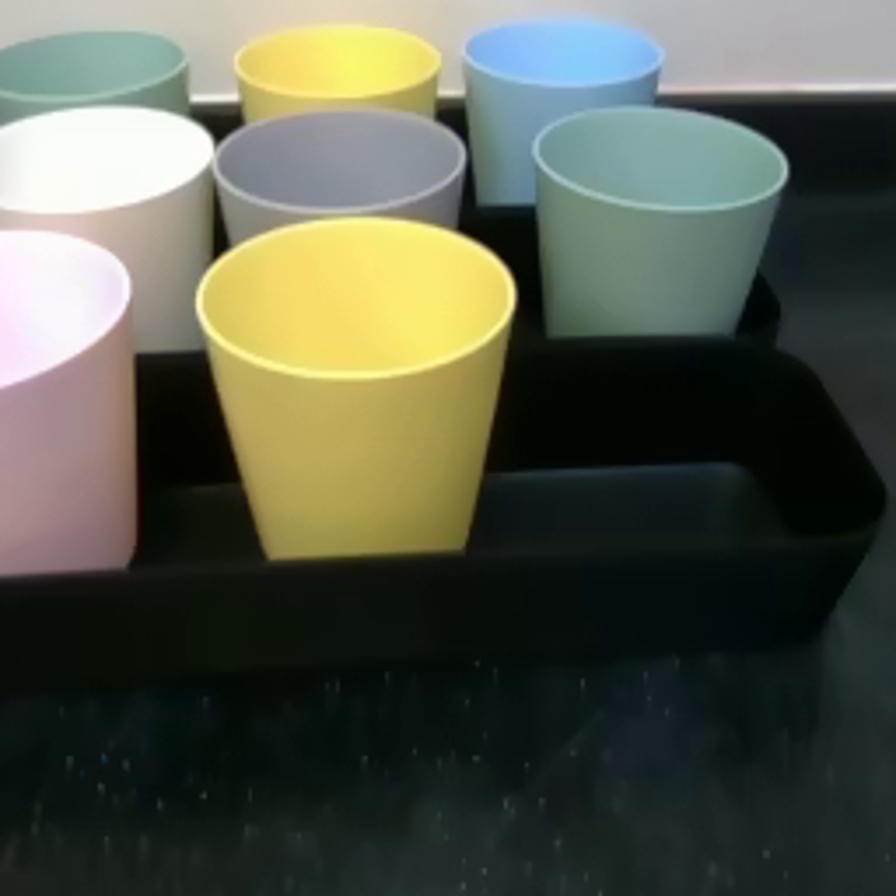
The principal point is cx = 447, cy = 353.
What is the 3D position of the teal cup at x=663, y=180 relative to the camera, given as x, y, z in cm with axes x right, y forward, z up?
(6.9, 36.1, 5.5)
